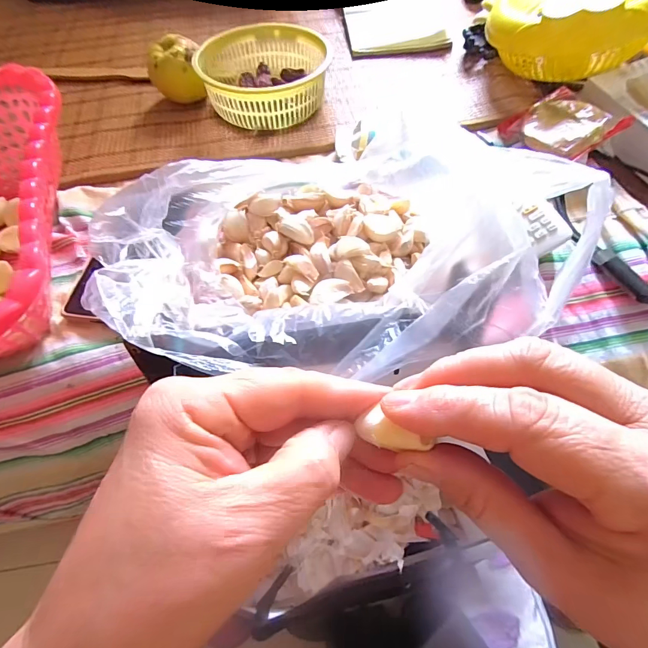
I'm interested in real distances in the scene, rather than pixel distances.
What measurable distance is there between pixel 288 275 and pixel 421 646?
0.931 feet

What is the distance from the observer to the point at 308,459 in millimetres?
128

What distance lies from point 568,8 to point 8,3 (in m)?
0.83

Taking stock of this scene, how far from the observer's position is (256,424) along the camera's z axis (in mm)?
136

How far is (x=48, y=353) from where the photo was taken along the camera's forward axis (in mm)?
321

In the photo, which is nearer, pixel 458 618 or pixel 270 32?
pixel 458 618

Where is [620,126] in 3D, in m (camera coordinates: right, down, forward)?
(0.285, -0.190, 0.378)

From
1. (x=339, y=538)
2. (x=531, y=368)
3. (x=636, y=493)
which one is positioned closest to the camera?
(x=636, y=493)

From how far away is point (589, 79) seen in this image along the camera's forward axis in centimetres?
42.0

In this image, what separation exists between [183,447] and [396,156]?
0.38 m

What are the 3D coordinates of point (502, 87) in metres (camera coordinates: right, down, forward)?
(0.216, -0.287, 0.477)

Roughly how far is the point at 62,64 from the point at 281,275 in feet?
1.68

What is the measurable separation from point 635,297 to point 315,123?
36.9cm

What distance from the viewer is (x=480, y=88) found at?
48.3cm

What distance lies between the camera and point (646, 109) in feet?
1.28

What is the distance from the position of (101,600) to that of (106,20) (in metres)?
0.82

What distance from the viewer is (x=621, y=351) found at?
32.9cm

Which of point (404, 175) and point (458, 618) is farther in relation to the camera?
point (404, 175)

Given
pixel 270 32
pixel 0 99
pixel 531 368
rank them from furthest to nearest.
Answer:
1. pixel 270 32
2. pixel 0 99
3. pixel 531 368

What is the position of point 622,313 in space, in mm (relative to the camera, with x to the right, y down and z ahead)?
(253, -9, 334)

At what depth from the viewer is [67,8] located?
0.65 metres

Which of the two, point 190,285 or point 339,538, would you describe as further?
point 190,285

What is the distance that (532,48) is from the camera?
43.0cm
